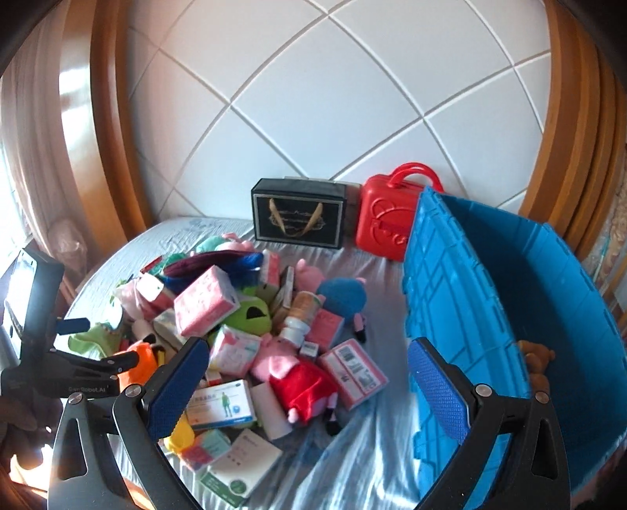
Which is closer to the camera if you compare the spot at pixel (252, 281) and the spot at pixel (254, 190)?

The spot at pixel (252, 281)

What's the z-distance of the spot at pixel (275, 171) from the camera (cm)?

76.2 cm

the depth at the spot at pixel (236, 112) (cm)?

63.9 cm

